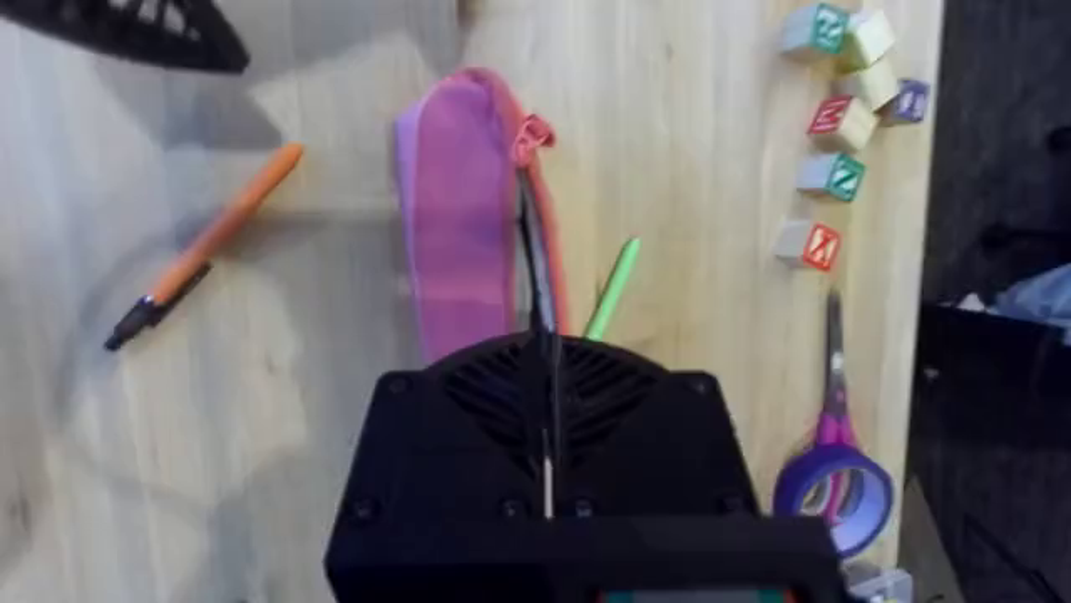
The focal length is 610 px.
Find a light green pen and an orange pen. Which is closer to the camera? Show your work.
Light green pen: at (626, 258), depth ≈ 42.2 cm
Orange pen: at (191, 267), depth ≈ 32.5 cm
Depths: 32.5 < 42.2
Closer to the camera: orange pen
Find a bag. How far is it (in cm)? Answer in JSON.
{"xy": [471, 139], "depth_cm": 30.6}
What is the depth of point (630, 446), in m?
0.14
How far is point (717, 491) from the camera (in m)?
0.13
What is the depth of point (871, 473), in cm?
50.2
